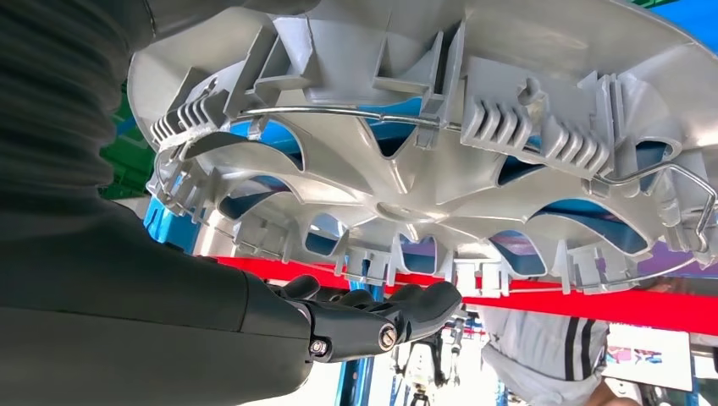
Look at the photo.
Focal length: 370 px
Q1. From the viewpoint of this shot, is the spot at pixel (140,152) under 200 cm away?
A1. yes

